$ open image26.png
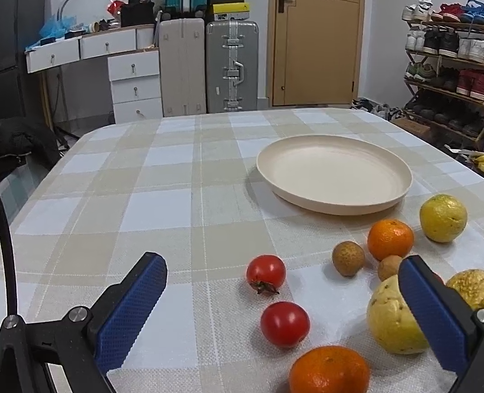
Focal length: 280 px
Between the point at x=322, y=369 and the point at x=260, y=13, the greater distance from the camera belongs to the point at x=260, y=13.
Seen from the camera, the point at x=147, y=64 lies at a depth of 184 centimetres.
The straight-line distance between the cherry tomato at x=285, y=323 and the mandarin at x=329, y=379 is 6 centimetres.
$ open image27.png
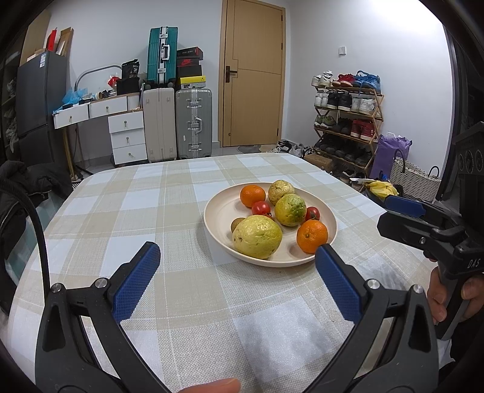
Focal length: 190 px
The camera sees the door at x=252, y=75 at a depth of 282 centimetres.
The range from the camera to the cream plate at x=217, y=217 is 33 centimetres.
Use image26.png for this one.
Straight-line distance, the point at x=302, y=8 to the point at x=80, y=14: 244 centimetres.
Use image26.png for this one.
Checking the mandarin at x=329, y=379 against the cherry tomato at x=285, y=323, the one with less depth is the mandarin.
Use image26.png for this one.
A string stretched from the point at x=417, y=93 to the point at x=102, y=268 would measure 263 centimetres.
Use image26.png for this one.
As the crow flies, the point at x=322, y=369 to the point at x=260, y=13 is 325 centimetres.
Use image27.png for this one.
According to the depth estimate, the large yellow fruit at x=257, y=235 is 23 centimetres from the camera.
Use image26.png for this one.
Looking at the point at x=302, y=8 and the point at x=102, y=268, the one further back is the point at x=302, y=8.
